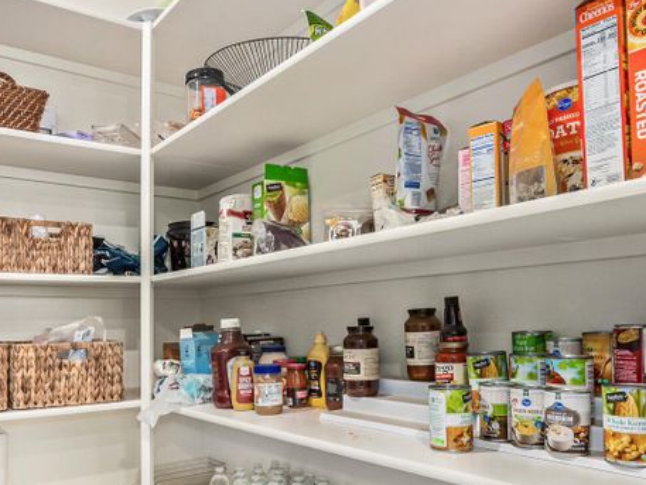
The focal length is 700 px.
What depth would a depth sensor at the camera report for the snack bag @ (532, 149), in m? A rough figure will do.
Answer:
From the look of it, the snack bag @ (532, 149) is 1.2 meters from the camera.
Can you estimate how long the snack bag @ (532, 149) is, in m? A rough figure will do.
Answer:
Taking its longest dimension, the snack bag @ (532, 149) measures about 0.2 meters.
